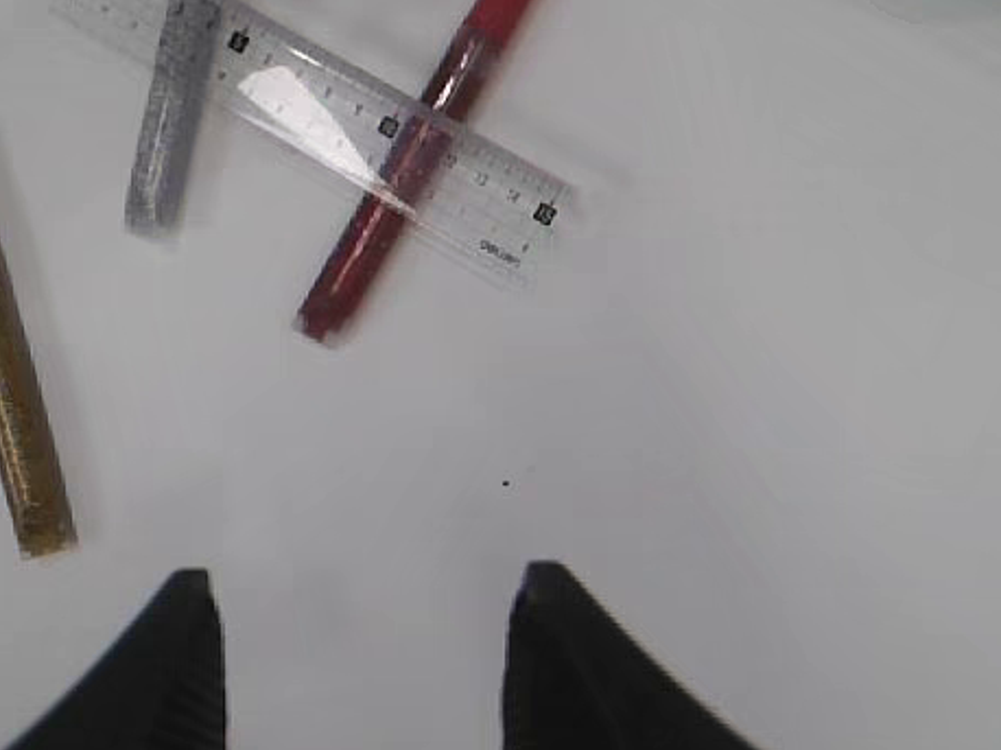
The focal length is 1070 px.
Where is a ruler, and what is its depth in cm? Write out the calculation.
Position in the image: (490, 206)
Endpoints: (287, 145), (337, 58)
Size in pixels = sqrt((337 - 287)^2 + (145 - 58)^2) = 100 px
Actual size: about 2.8 cm
Distance = focal length * actual size / size in pixels = 1070 * 2.8 / 100 = 30.0 cm
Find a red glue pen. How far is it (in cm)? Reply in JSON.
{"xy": [370, 237], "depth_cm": 30.3}
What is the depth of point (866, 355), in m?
0.293
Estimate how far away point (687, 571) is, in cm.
29.9
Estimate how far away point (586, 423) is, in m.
0.304
